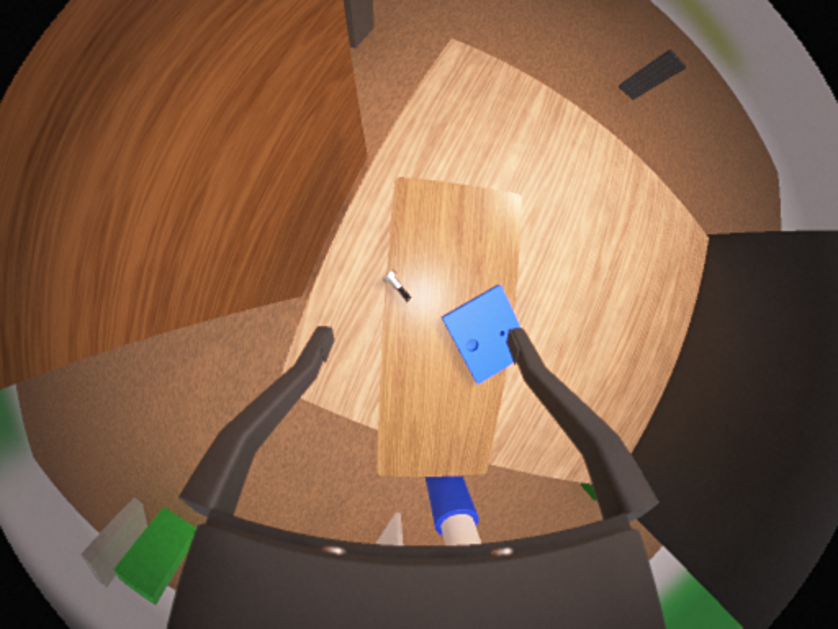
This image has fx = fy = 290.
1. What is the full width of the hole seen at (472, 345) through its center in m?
about 0.020 meters
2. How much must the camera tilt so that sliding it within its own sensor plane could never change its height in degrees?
about 9 deg
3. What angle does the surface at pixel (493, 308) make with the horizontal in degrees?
about 0 deg
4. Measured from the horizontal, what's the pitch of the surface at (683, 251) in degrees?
about 0 deg
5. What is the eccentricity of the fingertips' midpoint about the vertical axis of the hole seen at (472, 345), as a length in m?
about 0.127 meters
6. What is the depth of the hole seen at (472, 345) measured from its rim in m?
about 0.010 meters
